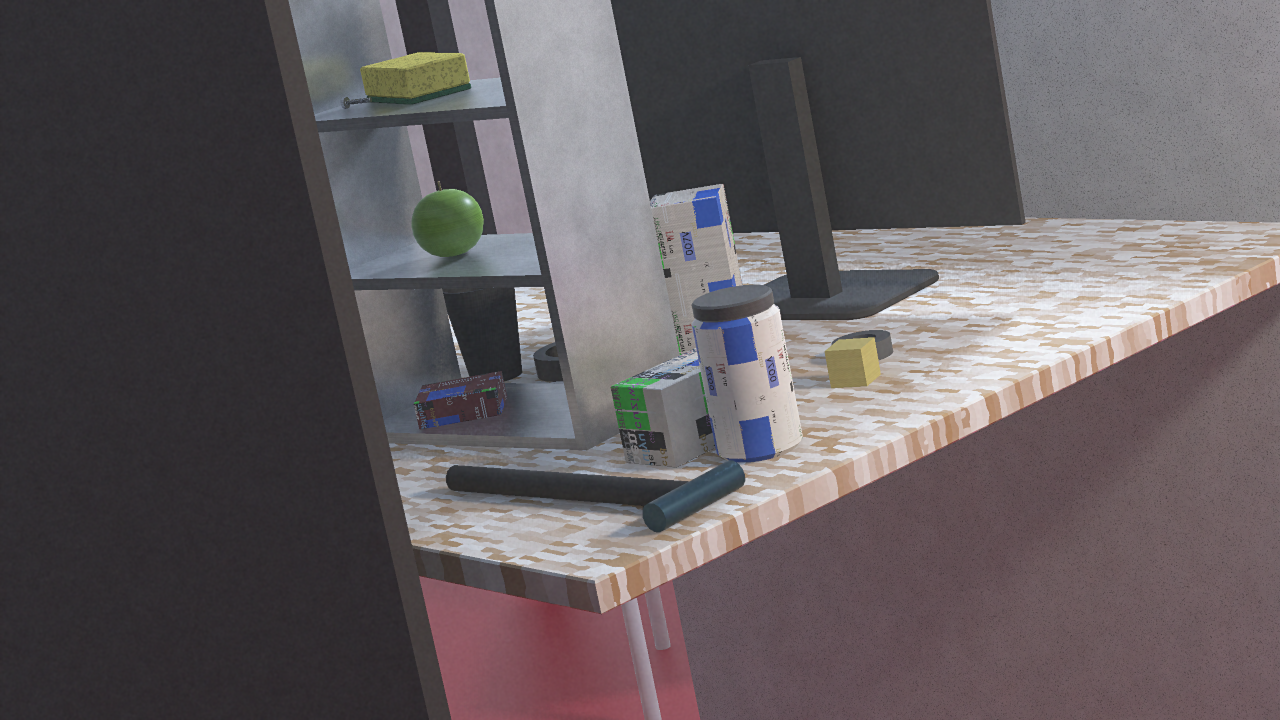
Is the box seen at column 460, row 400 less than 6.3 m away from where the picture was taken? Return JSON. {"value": true}
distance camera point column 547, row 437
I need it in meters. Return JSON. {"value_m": 2.46}
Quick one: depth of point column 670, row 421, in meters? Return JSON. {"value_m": 2.31}
